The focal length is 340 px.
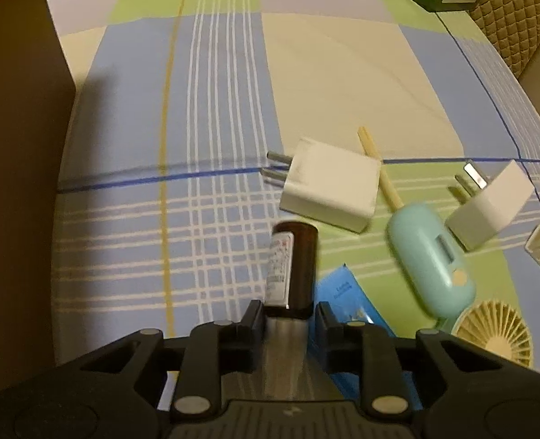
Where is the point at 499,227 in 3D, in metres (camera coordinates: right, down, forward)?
(0.132, 0.004, 0.162)

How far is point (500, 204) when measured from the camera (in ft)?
0.529

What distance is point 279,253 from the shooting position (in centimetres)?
15.3

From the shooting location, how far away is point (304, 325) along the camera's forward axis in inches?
5.51

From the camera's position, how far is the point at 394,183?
0.699 feet

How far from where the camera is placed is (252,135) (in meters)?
0.216

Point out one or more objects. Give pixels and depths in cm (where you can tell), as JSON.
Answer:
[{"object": "white plug charger", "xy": [332, 190], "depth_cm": 17.7}, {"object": "brown medicine bottle", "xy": [293, 266], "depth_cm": 14.9}, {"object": "wooden stick", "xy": [379, 169]}, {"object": "blue tube", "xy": [350, 301], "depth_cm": 17.3}]

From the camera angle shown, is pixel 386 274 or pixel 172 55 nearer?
pixel 386 274

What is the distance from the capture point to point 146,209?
0.614 feet

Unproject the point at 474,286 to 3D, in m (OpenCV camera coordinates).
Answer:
(0.109, 0.036, 0.155)

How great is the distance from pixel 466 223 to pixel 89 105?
10.64 inches

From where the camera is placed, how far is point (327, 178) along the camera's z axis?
0.180m

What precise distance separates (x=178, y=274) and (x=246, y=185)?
0.218 feet

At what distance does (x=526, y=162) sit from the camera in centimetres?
24.3

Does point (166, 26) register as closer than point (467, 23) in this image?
Yes

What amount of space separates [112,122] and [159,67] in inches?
2.38

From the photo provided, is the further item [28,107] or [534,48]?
[534,48]

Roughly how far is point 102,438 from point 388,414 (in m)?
0.054
